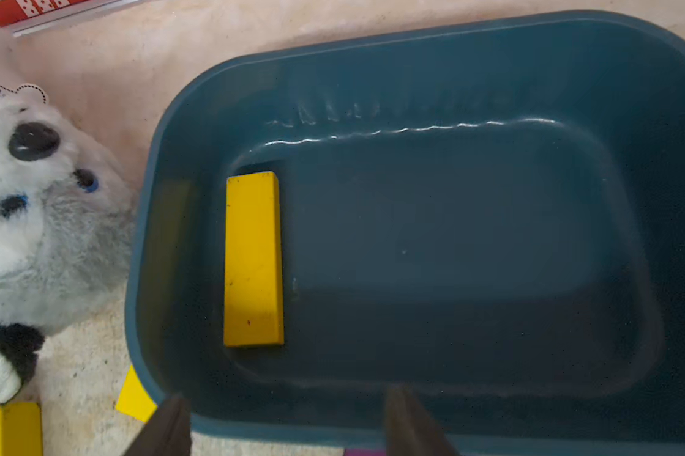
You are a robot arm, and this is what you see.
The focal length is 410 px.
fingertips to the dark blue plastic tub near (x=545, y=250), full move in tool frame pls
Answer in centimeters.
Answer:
right 13.0 / down 2.8 / forward 11.0
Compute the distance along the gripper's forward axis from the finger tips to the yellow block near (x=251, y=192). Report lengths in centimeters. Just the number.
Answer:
15.1
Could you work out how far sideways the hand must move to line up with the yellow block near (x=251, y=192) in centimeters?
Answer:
left 1.9
